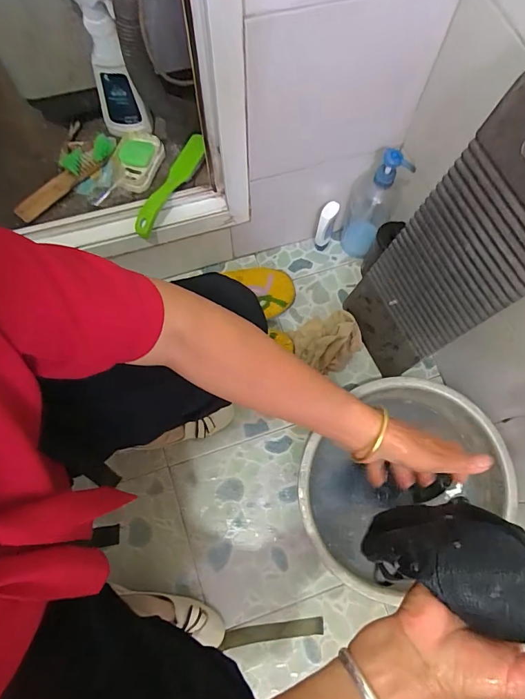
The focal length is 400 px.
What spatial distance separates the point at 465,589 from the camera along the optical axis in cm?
27.5

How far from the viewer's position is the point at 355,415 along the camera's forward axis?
36.3 centimetres

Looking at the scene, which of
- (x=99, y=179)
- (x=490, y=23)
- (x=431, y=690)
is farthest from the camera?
(x=99, y=179)

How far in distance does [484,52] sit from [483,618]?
2.284 feet

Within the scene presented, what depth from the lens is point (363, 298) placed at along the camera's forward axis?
78.8cm

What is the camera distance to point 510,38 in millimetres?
543

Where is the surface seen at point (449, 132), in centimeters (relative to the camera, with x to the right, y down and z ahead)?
(31.2, -35.9, 67.9)

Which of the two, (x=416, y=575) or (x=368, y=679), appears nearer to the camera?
(x=368, y=679)

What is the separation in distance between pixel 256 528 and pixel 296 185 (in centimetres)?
65.9

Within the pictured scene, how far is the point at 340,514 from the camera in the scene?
2.219 feet

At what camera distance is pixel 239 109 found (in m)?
0.59

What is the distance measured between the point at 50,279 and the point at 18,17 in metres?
0.70

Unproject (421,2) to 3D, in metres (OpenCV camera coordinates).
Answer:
(0.201, -0.438, 0.525)

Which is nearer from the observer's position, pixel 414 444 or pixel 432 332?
pixel 414 444

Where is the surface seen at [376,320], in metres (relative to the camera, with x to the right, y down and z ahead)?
(0.222, -0.055, 0.778)

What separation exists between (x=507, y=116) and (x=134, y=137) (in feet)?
2.14

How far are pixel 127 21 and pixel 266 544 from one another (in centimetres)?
82.3

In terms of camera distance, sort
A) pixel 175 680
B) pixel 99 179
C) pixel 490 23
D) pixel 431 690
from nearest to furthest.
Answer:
pixel 431 690, pixel 175 680, pixel 490 23, pixel 99 179

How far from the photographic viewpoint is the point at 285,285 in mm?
842

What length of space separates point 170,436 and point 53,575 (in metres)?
0.43

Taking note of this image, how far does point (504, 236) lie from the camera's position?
491mm

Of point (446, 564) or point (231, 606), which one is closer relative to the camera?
point (446, 564)

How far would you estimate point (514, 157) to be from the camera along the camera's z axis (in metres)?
0.45
